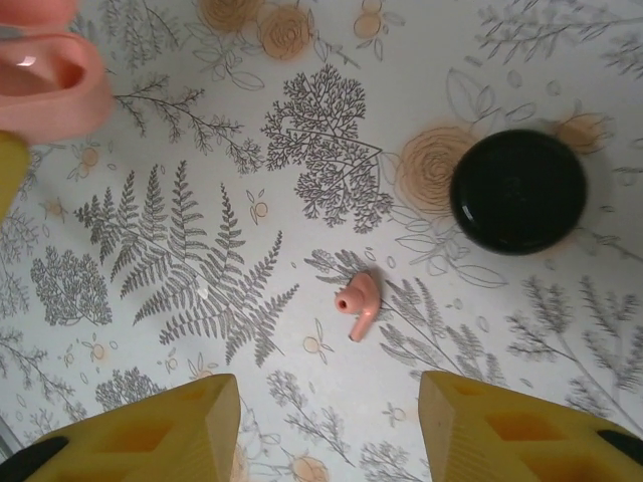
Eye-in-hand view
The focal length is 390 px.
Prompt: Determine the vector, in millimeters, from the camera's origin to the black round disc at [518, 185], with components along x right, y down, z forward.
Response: 73, -21, 146

